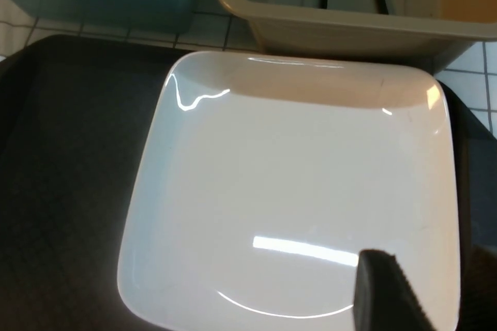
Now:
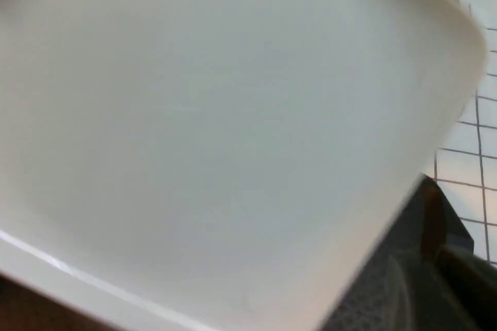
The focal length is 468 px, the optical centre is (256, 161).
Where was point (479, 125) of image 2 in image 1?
out of view
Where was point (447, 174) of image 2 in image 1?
out of view
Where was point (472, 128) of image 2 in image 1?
out of view
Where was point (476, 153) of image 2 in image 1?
out of view
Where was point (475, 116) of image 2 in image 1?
out of view
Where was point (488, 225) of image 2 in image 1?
out of view
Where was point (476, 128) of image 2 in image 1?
out of view
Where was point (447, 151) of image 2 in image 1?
out of view
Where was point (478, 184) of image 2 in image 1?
out of view
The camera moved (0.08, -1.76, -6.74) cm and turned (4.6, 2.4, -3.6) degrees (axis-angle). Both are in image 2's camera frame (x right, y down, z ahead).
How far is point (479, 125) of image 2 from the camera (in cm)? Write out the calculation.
In image 1: out of view, so can't triangulate
Depth by eye ≈ 52.4 cm
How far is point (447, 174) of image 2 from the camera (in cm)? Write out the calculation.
In image 1: out of view, so can't triangulate
Depth by eye ≈ 48.9 cm
